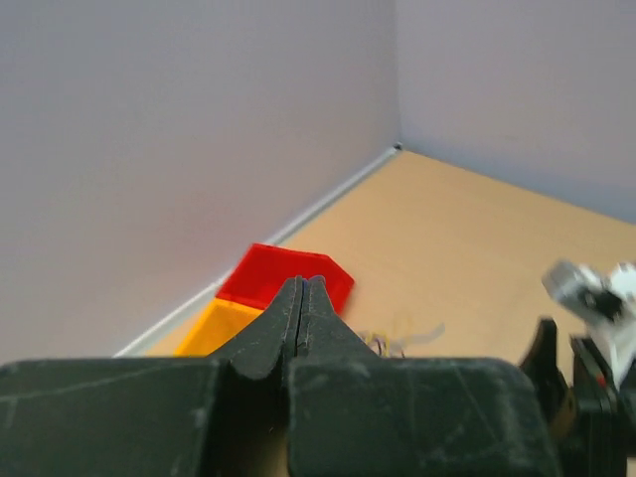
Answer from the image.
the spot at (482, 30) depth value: 66.1 centimeters
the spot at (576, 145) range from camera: 66.1 centimeters
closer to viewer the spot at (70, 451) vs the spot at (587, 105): the spot at (70, 451)
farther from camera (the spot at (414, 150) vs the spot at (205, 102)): the spot at (414, 150)
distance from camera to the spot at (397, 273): 65.8 centimeters
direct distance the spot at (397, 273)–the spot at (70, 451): 64.8 centimeters
